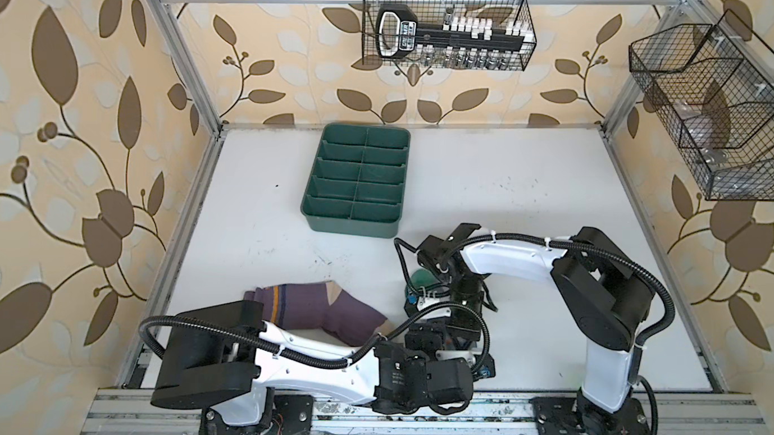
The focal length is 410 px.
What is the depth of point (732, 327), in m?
0.826
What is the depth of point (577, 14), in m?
0.980
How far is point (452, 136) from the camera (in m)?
1.214
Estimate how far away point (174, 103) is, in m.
1.055
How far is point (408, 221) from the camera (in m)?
1.042
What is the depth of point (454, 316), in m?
0.771
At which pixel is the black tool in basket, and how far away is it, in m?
(400, 33), 0.847 m
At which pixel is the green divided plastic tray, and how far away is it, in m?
(353, 188), 1.012 m
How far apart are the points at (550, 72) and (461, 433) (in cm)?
88.1
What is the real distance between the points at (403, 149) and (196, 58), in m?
0.597
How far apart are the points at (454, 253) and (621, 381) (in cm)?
28.5
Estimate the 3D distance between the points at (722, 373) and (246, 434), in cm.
92.3
